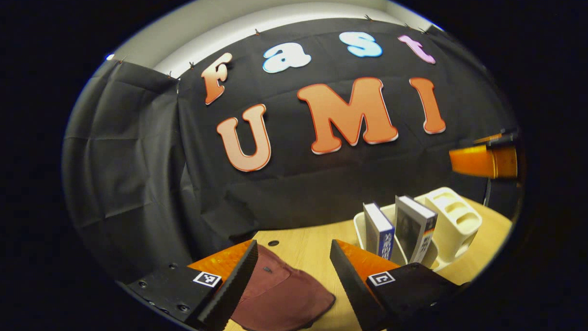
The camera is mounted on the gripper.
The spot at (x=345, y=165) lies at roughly 62.4 centimeters from the camera.
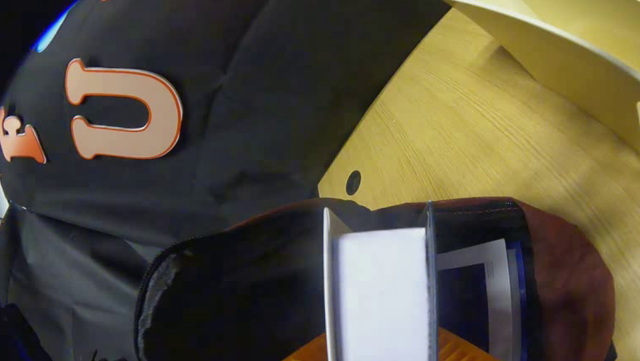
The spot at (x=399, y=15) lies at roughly 39.6 centimeters from the camera.
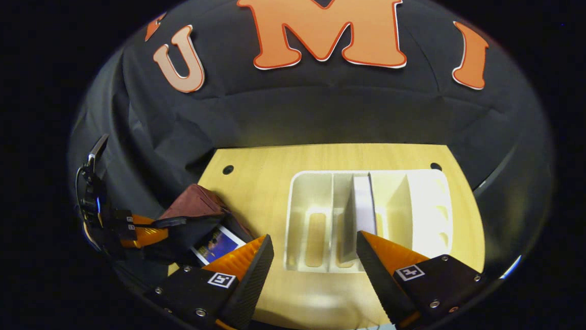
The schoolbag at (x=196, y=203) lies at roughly 44.7 centimeters from the camera.
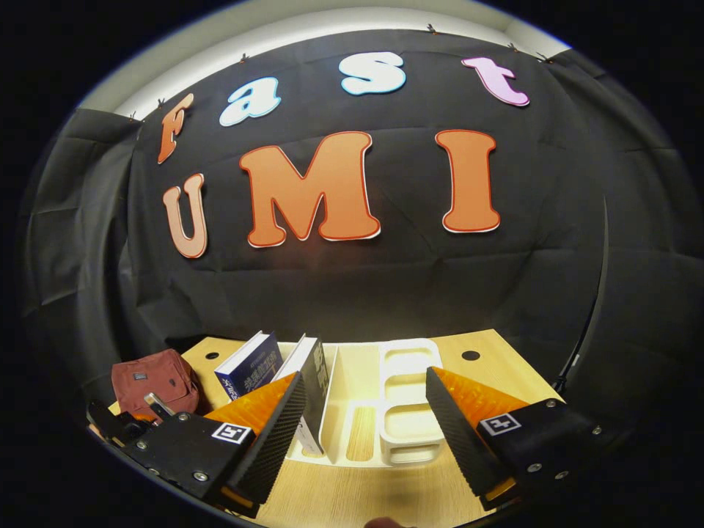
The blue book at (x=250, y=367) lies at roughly 30.6 centimeters from the camera.
